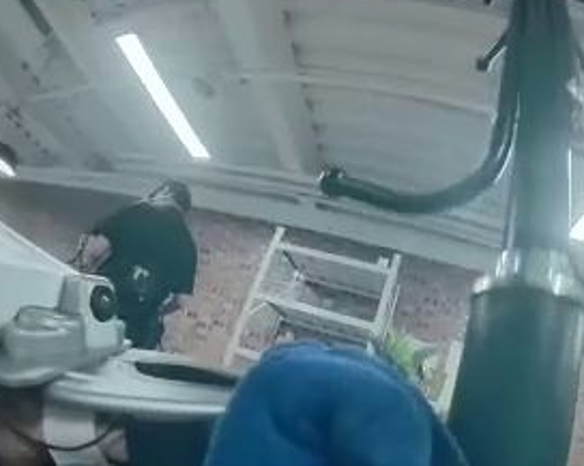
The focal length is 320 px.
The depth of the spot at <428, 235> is 2.77 m.
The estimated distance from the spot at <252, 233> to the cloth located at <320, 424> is 3.43 m.
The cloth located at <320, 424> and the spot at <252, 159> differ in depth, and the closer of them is the cloth located at <320, 424>.
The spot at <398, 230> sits 2.86 m from the camera.
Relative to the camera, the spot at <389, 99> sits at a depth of 2.25 m.
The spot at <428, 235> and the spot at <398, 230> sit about 0.28 m from each other.
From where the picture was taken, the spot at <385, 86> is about 2.17 m away.
